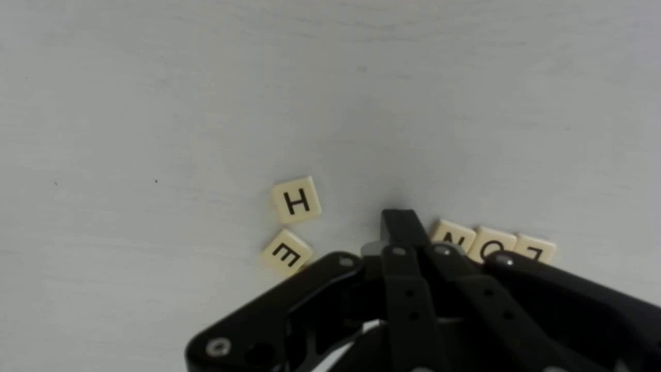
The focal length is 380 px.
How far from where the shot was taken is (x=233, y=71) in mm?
151

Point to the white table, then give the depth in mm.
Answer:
[155,103], 156 mm

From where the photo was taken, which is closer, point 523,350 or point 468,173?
point 523,350

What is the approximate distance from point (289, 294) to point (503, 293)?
0.06 metres

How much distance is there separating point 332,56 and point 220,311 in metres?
0.14

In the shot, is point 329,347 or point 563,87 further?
point 563,87

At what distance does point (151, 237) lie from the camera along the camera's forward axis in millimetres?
180

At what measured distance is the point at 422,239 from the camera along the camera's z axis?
5.50 inches

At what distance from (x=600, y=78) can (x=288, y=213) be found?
0.455ft

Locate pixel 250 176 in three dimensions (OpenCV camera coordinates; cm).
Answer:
(-3.6, -0.5, 16.8)

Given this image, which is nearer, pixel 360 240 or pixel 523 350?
pixel 523 350

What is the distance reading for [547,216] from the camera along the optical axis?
173 mm

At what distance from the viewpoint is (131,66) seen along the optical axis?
15.1 centimetres

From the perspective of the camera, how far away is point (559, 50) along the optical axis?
14.7 cm

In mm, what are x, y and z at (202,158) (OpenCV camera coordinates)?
(-57, -13, 165)

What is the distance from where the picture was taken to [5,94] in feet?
0.51

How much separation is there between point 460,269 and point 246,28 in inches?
4.58

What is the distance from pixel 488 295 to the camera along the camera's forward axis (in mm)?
97
